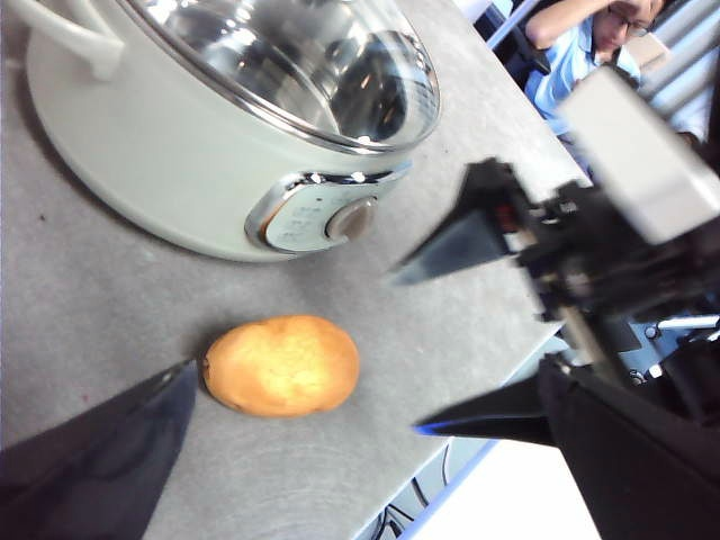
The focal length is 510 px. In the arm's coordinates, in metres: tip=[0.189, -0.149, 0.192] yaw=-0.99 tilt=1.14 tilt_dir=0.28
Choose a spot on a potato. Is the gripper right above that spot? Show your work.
Potato: pixel (282, 365)
Going straight down, the gripper lands at: (159, 529)
Offset right in the image ≈ 0.034 m
Offset up in the image ≈ 0.078 m
Image right, in the arm's axes = (cos(yaw), sin(yaw)) = (cos(-0.99), sin(-0.99)) = (0.549, -0.836)
Image up, in the arm's axes = (-sin(yaw), cos(yaw)) = (0.836, 0.549)
Move = offset right × image right + offset up × image up = 0.034 × (0.549, -0.836) + 0.078 × (0.836, 0.549) = (0.084, 0.014) m
Goal = tip + move = (0.189, -0.149) + (0.084, 0.014) = (0.273, -0.135) m
Length of the move = √(0.084² + 0.014²) = 0.085 m
Lined up (within 0.02 m)? 0.085 ≥ 0.02, so no
